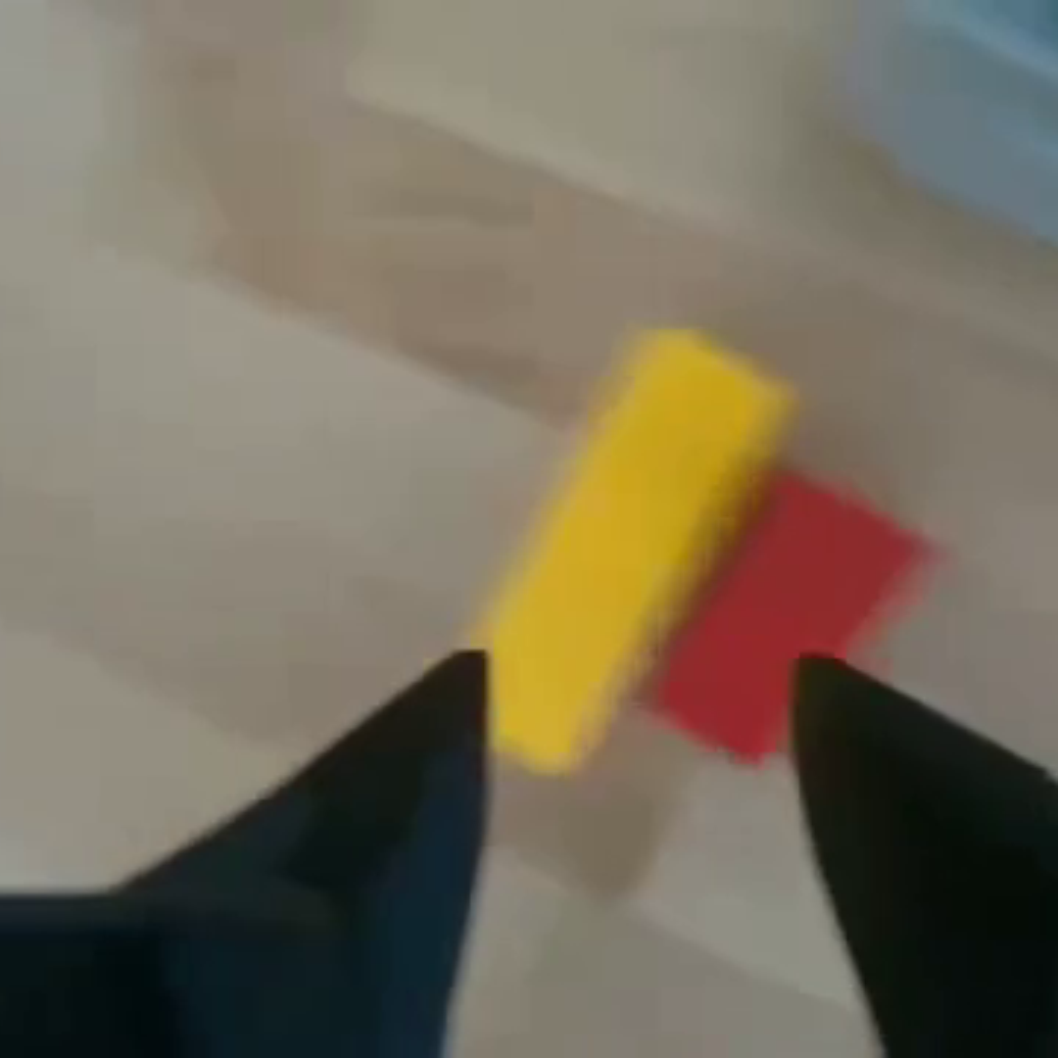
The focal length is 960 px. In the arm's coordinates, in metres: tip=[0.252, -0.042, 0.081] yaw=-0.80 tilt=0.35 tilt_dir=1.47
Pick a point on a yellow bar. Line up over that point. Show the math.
Yellow bar: pixel (630, 551)
Spot straight below the gripper: (696, 602)
Offset right in the image ~ -0.009 m
Offset up in the image ~ 0.010 m
Image right, in the arm's axes = (cos(yaw), sin(yaw)) = (cos(-0.80), sin(-0.80)) = (0.697, -0.717)
Image up, in the arm's axes = (-sin(yaw), cos(yaw)) = (0.717, 0.697)
Move = offset right * image right + offset up * image up = -0.009 * (0.697, -0.717) + 0.010 * (0.717, 0.697) = (0.001, 0.013) m
Target = tip + move = (0.252, -0.042) + (0.001, 0.013) = (0.253, -0.029) m
Length of the move = sqrt(0.001**2 + 0.013**2) = 0.013 m
Lined up before moving (within 0.02 m)? 0.013 < 0.02, so yes
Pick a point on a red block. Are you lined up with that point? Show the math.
Red block: pixel (792, 615)
Spot straight below the gripper: (696, 602)
Offset right in the image ~ 0.016 m
Offset up in the image ~ -0.001 m
Image right, in the arm's axes = (cos(yaw), sin(yaw)) = (cos(-0.80), sin(-0.80)) = (0.697, -0.717)
Image up, in the arm's axes = (-sin(yaw), cos(yaw)) = (0.717, 0.697)
Move = offset right * image right + offset up * image up = 0.016 * (0.697, -0.717) + (-0.001) * (0.717, 0.697) = (0.010, -0.012) m
Target = tip + move = (0.252, -0.042) + (0.010, -0.012) = (0.262, -0.054) m
Length of the move = sqrt(0.010**2 + (-0.012)**2) = 0.016 m
Lined up (within 0.02 m)? 0.016 < 0.02, so yes
